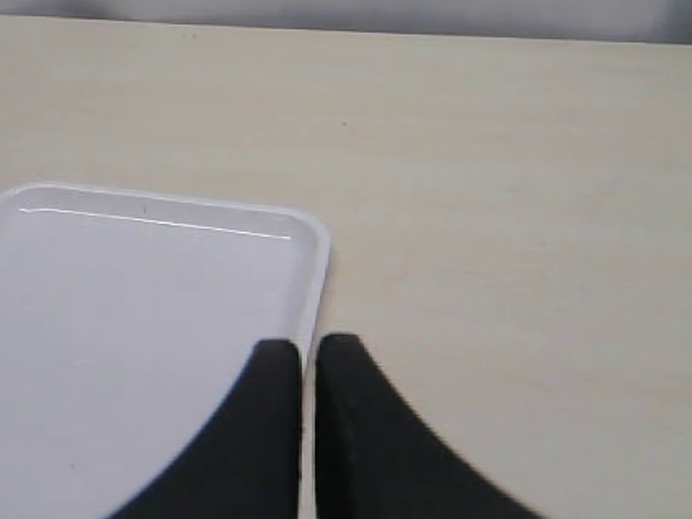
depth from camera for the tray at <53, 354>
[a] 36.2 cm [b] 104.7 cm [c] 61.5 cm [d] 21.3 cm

[a] 36.2 cm

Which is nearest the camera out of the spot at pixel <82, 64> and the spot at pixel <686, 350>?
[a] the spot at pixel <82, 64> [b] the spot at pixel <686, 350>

[b] the spot at pixel <686, 350>

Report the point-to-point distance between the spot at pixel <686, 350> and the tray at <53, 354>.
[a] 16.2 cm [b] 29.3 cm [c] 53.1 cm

[b] 29.3 cm

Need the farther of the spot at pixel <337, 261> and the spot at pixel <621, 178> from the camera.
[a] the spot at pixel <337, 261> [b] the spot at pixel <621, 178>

[b] the spot at pixel <621, 178>

